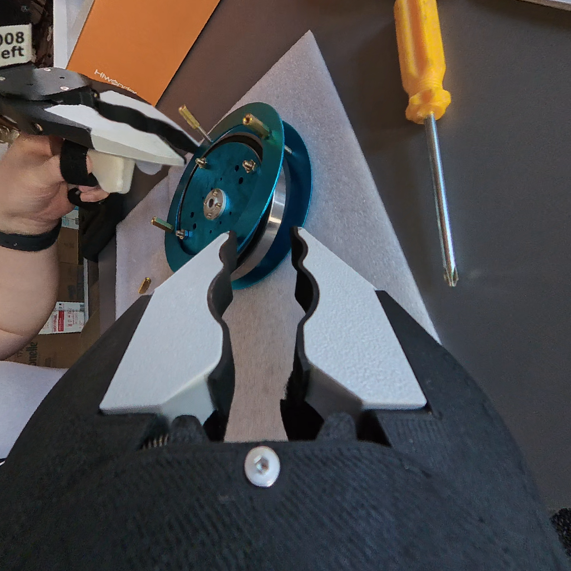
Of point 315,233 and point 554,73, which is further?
point 315,233

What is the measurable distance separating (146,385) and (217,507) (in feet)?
0.100

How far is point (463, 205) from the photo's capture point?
0.413ft

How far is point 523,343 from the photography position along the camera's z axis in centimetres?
11.2

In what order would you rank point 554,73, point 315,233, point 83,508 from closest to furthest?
point 83,508
point 554,73
point 315,233

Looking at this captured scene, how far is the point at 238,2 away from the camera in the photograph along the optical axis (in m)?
0.237

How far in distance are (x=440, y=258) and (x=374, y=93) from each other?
3.76 inches

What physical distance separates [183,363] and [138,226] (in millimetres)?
276

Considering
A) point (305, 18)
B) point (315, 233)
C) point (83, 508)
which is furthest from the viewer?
point (305, 18)

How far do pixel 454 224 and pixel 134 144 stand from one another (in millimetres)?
206

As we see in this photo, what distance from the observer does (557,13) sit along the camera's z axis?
0.111 metres

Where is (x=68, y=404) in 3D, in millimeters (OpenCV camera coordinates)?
(-46, 25, 63)

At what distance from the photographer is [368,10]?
0.521ft

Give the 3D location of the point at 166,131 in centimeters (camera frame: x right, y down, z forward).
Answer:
(-9.6, -12.5, 22.3)

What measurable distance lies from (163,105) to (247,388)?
0.307m

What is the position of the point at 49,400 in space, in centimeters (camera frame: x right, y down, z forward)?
(-5.1, 2.4, 6.4)

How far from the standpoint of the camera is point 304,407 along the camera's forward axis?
0.521ft

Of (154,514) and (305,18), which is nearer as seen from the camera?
(154,514)

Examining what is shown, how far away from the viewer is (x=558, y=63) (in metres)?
0.109

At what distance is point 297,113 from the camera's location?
0.182 meters

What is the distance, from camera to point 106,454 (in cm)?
5.7

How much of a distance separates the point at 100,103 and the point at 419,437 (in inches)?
11.67
